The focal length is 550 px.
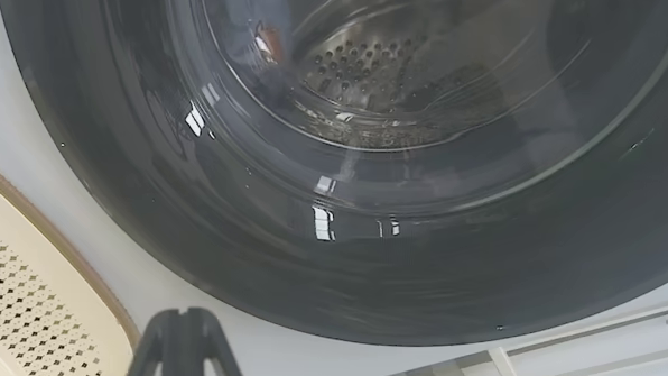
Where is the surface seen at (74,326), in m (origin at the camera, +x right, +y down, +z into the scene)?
(-0.230, 0.125, 0.446)

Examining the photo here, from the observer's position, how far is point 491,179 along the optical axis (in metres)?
0.383

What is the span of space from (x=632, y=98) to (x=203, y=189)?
253mm

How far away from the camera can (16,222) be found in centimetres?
40.0

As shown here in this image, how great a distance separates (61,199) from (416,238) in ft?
0.900

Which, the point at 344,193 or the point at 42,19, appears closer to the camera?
the point at 42,19

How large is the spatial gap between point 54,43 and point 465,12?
0.819 ft

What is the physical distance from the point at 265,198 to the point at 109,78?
0.134 m

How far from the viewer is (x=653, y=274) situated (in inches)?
14.17

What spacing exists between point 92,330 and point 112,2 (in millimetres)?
288

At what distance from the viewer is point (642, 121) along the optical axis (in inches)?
13.58

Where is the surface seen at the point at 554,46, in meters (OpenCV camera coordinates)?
(0.123, -0.080, 0.355)

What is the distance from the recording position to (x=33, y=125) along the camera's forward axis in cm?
37.2

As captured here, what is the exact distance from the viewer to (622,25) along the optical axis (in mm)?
337

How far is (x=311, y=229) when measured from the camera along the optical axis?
1.279ft

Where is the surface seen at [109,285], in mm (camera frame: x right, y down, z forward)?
(-199, 89, 456)

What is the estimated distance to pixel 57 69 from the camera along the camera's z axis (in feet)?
1.035

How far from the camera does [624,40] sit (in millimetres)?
339

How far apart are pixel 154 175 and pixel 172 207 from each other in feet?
0.084

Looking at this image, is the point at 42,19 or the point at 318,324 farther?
the point at 318,324
